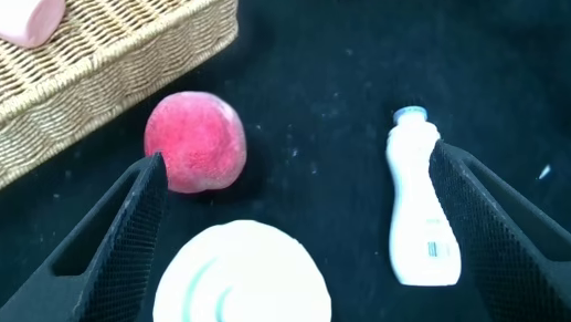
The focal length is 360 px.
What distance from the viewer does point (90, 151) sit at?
257mm

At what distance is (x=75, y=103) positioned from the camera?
229 millimetres

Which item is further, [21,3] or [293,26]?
[293,26]

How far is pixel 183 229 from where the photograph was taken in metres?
0.248

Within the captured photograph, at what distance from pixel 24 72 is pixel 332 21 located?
10.50 inches

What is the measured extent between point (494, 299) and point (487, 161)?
0.268 meters

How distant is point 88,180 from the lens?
250 millimetres

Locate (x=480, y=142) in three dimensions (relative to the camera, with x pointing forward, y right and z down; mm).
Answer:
(329, 176, -17)

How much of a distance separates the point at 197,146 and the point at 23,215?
0.137 metres

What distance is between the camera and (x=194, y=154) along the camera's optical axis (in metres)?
0.207

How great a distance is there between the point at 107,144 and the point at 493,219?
0.834 ft

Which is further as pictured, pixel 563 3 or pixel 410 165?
pixel 563 3

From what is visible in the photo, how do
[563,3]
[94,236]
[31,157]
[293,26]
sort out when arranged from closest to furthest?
[94,236], [31,157], [293,26], [563,3]

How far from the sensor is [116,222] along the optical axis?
0.086m

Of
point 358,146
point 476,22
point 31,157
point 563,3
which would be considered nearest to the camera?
point 31,157

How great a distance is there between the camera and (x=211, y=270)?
0.215 m

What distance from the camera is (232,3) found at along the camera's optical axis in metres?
0.277

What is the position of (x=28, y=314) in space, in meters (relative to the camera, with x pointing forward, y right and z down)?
(0.063, -0.048, 0.029)

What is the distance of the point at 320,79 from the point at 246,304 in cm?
19.8

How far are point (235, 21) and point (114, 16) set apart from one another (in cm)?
10.2

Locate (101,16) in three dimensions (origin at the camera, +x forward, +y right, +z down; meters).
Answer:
(0.294, -0.155, -0.121)

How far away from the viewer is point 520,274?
3.12 inches

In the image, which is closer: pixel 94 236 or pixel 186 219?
pixel 94 236
